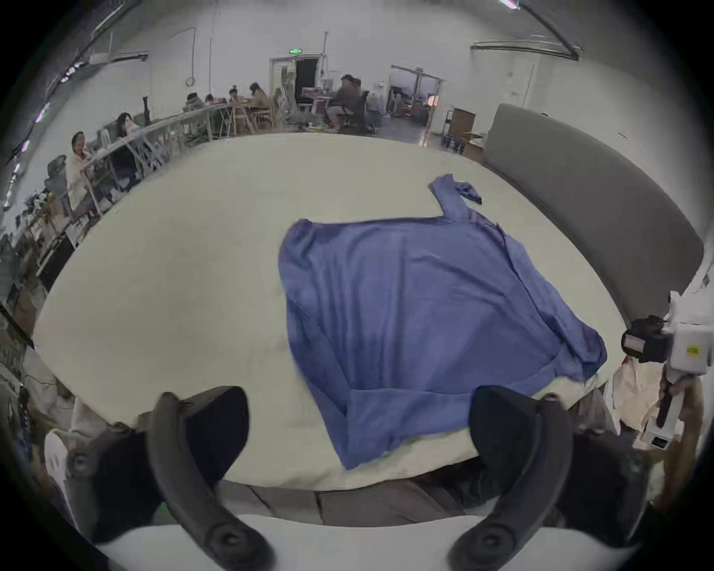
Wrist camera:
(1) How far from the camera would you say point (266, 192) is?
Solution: I'd say 49.1cm.
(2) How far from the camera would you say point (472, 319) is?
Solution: I'd say 29.3cm.
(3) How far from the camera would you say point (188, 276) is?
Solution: I'd say 28.6cm.
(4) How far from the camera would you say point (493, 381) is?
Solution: I'd say 23.5cm.
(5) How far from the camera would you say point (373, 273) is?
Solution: I'd say 33.1cm.
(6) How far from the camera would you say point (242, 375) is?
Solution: I'd say 20.9cm.
